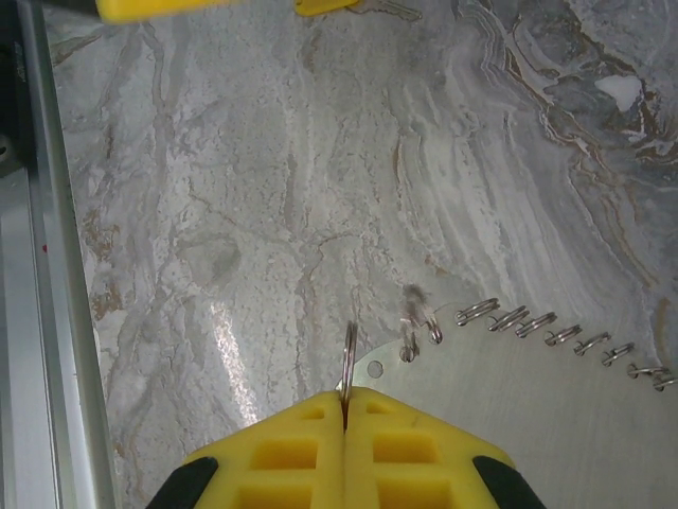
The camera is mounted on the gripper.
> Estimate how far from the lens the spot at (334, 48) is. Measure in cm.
25.1 centimeters
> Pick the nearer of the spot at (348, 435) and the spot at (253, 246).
The spot at (348, 435)
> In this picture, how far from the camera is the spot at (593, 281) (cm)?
17.0 centimeters
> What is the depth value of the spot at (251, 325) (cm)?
19.5 centimeters
